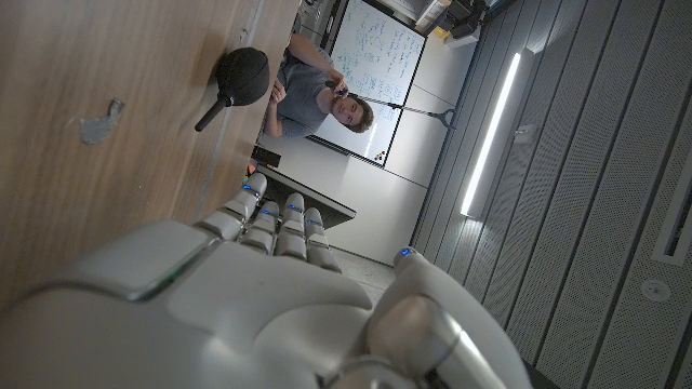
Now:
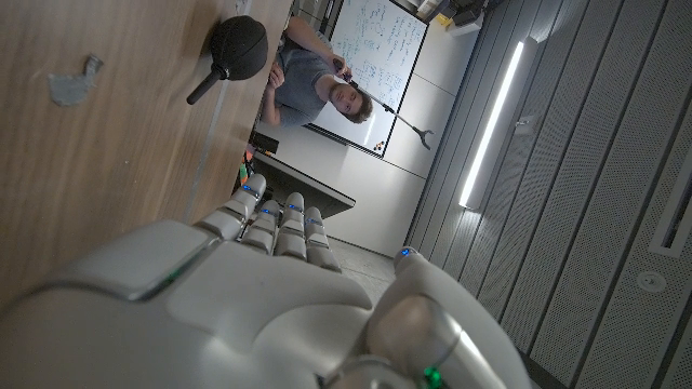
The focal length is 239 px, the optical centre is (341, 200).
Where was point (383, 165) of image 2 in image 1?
[384, 175]
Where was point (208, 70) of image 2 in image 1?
[214, 98]
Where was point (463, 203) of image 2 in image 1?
[464, 212]
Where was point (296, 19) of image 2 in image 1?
[298, 36]
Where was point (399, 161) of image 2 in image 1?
[400, 170]
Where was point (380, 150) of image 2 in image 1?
[381, 160]
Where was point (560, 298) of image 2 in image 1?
[564, 308]
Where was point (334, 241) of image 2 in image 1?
[336, 250]
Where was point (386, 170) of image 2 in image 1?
[388, 179]
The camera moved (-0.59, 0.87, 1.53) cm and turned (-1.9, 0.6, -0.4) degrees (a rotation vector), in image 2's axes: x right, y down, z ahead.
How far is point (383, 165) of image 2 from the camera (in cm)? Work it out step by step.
Match in image 1: (384, 175)
Lens distortion: small
With the camera's turn undone = (384, 175) rotated by (1.9, -0.6, 0.4) degrees = (382, 167)
Parallax in y = 167 - 165 = 2 px, too small to triangulate
Estimated depth: about 241.9 cm
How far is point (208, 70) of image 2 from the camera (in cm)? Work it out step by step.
Match in image 1: (214, 98)
Lens distortion: small, but non-square pixels can throw off triangulation
Estimated depth: about 26.6 cm
